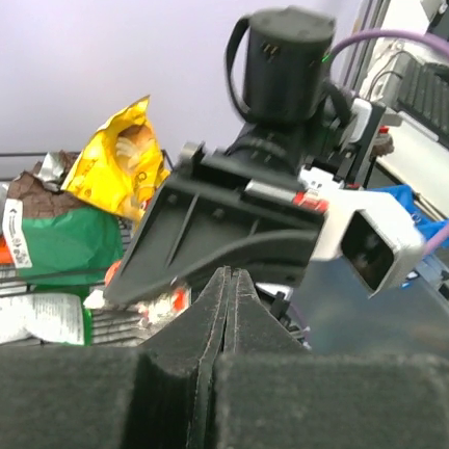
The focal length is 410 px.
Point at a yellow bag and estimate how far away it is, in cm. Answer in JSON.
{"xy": [116, 174], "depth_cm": 51.5}
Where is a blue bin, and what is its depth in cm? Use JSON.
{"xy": [403, 192], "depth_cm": 100.1}
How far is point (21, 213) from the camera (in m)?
0.464
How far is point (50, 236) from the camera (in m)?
0.486
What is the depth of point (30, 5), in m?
0.517
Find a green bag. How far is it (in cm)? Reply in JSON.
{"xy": [56, 234], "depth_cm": 48.7}
